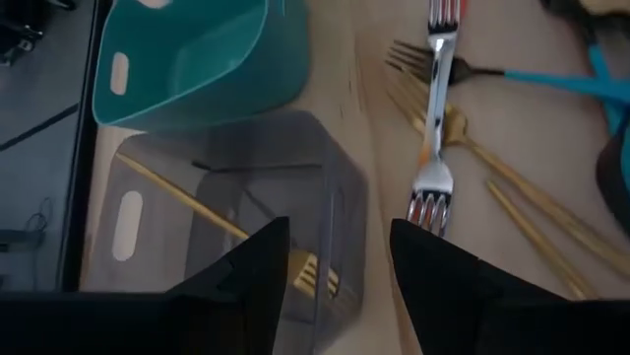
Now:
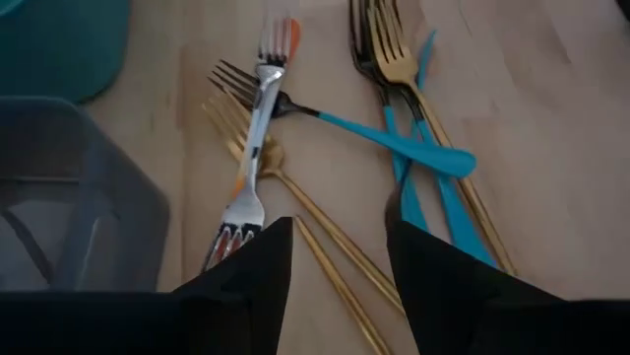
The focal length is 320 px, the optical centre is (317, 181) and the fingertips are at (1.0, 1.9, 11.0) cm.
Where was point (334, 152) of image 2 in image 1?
[525, 110]
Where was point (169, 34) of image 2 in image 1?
[343, 27]
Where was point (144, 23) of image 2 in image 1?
[320, 23]
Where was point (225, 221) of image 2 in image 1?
[416, 189]
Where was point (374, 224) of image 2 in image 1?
[581, 182]
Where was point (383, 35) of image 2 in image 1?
out of view
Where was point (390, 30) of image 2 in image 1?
out of view
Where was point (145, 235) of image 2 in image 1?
[355, 204]
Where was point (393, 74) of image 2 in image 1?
[601, 4]
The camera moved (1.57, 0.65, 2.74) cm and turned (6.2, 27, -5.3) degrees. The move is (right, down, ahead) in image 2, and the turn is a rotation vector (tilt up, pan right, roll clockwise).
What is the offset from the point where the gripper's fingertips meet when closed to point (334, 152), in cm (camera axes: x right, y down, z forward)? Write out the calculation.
In image 1: (525, 110)
Lens distortion: small, but the parallax is too slight for a reliable depth
Estimated depth ≈ 20.5 cm
Right of the camera = (x − centre x) × depth / focal length = (334 − 317) × 20.5 / 320 = 1.1 cm
Down from the camera = (y − centre y) × depth / focal length = (152 − 181) × 20.5 / 320 = -1.9 cm
From the fingertips = (right, down, depth) − fingertips = (1.1, -1.9, 20.5) − (1.0, 1.9, 11.0) = (0.1, -3.8, 9.5) cm
Between the fingers? no
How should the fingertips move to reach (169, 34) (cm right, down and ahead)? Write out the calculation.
In image 1: (343, 27)
Lens distortion: small, but the parallax is too slight for a reliable depth
Estimated depth ≈ 24.3 cm
Right of the camera ≈ -11.3 cm
Down from the camera ≈ -11.3 cm
From the fingertips = (right, down, depth) − fingertips = (-11.3, -11.3, 24.3) − (1.0, 1.9, 11.0) = (-12.3, -13.2, 13.3) cm
Between the fingers? no
